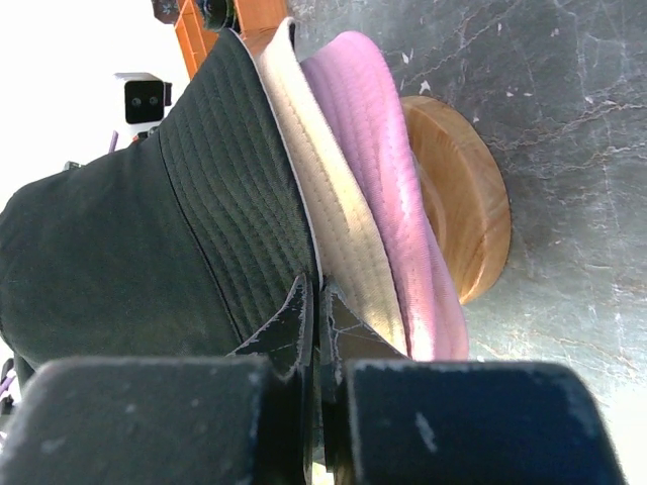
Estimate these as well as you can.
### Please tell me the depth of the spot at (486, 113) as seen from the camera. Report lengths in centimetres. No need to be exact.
22 cm

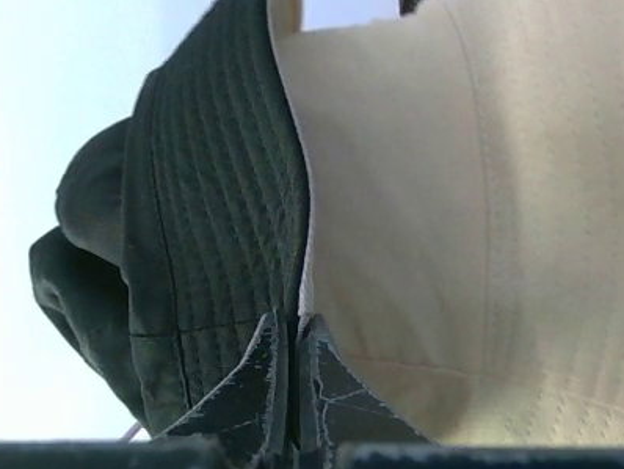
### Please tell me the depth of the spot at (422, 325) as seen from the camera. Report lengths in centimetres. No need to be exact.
18 cm

